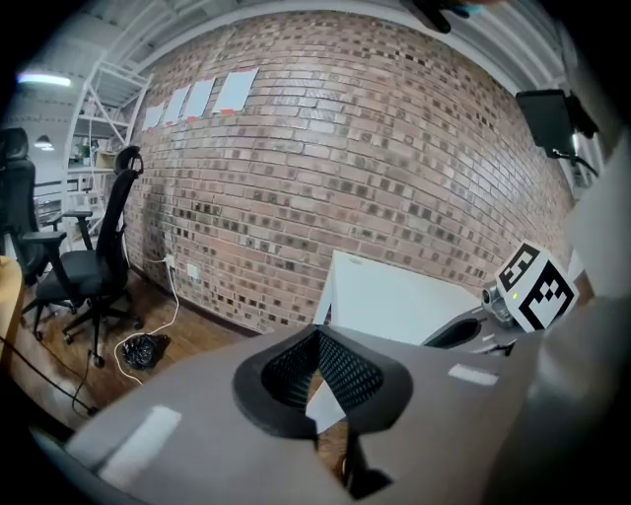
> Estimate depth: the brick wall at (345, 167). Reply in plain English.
The camera sees the brick wall at (345, 167) at a depth of 58.5 centimeters.
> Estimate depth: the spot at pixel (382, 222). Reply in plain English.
The camera sees the spot at pixel (382, 222) at a depth of 62.9 centimeters.
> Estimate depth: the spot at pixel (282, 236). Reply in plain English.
The camera sees the spot at pixel (282, 236) at a depth of 69.7 centimeters.
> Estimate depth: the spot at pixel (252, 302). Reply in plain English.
The camera sees the spot at pixel (252, 302) at a depth of 82.3 centimeters.
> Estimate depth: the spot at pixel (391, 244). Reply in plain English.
The camera sees the spot at pixel (391, 244) at a depth of 64.9 centimeters.
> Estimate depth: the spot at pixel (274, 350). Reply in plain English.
The camera sees the spot at pixel (274, 350) at a depth of 6.8 centimeters.
